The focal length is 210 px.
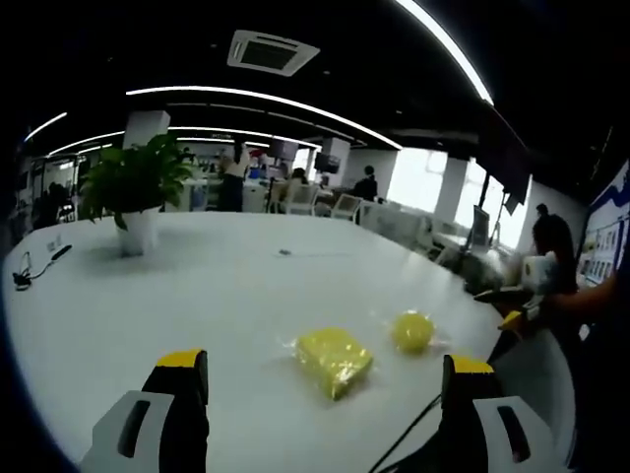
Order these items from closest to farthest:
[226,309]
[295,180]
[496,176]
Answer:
[226,309]
[496,176]
[295,180]

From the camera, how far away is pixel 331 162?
3617mm

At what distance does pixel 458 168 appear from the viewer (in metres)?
3.852

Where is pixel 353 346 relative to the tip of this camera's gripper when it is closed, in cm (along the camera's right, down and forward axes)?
(4.1, 7.2, 14.4)

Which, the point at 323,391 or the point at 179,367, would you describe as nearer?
the point at 179,367

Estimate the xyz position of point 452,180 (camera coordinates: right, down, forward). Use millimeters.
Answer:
(2979, -1802, 4024)

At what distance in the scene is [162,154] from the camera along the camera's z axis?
0.358 meters

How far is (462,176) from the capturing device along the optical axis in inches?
149.85

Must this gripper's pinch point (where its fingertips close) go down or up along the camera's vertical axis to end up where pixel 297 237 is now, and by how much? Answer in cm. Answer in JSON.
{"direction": "up", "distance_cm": 12.6}

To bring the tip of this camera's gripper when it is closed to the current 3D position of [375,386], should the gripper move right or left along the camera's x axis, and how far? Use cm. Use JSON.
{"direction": "right", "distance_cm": 7.3}

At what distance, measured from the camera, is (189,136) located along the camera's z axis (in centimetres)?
435.1

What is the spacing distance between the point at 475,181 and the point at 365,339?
4.944 m

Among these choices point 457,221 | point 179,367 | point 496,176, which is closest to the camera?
point 179,367

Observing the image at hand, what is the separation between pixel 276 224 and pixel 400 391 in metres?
0.869

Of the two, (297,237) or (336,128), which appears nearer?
(297,237)

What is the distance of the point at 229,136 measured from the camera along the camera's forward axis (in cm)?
506.3

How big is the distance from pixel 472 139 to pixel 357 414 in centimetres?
445.5

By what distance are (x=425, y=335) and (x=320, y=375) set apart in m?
0.203

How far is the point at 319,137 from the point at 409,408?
6970 millimetres

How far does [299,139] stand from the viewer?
605.7 centimetres

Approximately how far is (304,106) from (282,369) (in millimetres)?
4417

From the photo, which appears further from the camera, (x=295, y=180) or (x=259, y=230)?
(x=295, y=180)

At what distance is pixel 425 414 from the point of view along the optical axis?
0.200m

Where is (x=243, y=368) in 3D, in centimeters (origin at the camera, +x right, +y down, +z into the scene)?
(-11.0, 14.8, 23.5)

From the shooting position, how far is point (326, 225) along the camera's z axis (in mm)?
1158

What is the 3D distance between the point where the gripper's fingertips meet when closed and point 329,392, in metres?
0.152

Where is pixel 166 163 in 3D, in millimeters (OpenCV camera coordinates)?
(-419, -248, 386)
